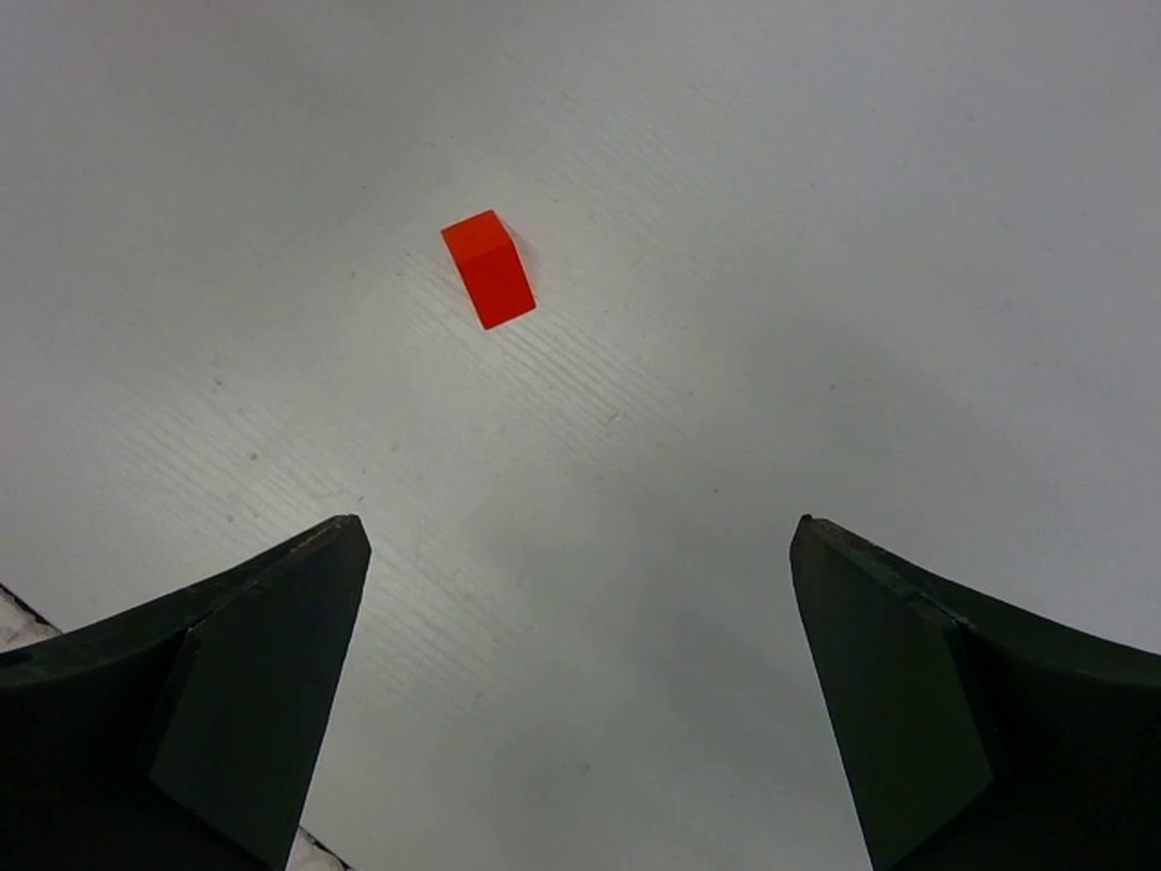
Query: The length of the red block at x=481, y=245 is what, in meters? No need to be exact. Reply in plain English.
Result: In real life, the red block at x=481, y=245 is about 0.05 m long.
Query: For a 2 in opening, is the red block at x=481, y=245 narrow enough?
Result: yes
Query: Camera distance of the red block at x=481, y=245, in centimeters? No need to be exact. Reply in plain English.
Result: The range from the camera to the red block at x=481, y=245 is 29 cm.
